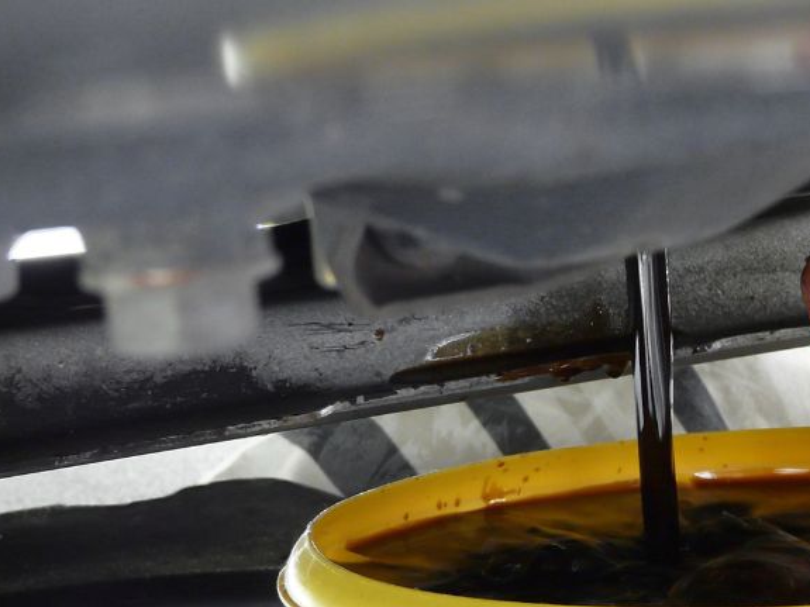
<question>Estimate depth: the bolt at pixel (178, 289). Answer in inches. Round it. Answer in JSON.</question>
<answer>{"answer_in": 15}</answer>
